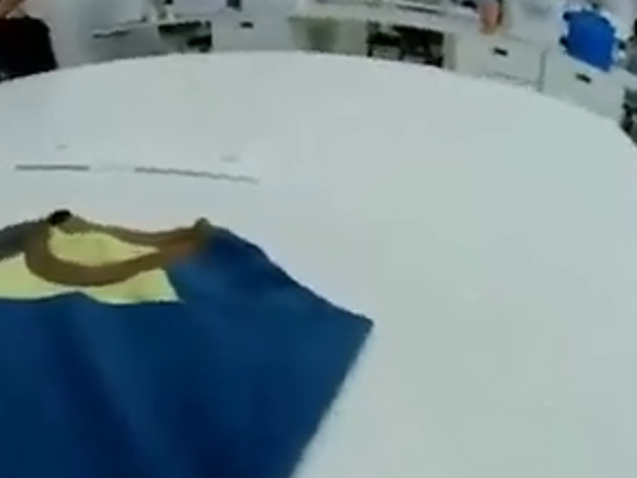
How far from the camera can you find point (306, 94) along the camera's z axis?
56.8cm

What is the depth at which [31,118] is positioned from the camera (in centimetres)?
59.4

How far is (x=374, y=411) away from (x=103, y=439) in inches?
4.24

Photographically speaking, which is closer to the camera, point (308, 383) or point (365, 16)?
point (308, 383)

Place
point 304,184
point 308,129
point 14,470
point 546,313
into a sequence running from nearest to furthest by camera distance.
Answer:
point 14,470 → point 546,313 → point 304,184 → point 308,129

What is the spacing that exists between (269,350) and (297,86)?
0.487m

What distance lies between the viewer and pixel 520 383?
0.631 feet

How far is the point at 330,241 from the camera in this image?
0.913ft

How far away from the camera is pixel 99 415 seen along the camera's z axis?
15.8 cm

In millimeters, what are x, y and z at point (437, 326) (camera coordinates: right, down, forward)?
(59, 39, 220)

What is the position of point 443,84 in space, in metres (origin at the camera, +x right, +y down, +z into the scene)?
(0.199, -0.244, 0.673)

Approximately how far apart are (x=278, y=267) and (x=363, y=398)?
3.60 inches

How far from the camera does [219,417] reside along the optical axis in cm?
16.1

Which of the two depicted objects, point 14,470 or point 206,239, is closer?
point 14,470

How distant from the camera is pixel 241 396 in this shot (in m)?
0.170

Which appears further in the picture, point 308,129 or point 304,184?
point 308,129

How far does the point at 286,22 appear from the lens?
211.4 cm

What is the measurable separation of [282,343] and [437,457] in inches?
3.21

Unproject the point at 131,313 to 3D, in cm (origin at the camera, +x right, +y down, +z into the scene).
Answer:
(-9.0, 3.5, 21.0)

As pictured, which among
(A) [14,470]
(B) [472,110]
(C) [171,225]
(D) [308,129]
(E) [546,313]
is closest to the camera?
(A) [14,470]

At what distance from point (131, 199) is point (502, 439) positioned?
289 mm

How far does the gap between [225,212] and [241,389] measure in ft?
0.514

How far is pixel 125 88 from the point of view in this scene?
0.666m
